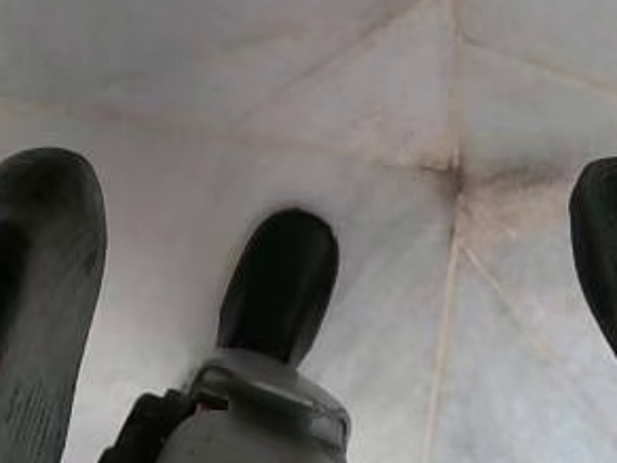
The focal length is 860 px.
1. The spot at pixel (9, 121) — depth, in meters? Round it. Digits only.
0.64
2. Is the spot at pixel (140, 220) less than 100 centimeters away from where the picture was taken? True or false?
true
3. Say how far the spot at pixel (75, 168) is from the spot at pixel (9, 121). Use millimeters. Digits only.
586
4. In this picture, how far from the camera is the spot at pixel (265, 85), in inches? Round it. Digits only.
25
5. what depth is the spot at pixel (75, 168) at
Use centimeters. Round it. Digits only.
9
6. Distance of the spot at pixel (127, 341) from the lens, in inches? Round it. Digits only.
26
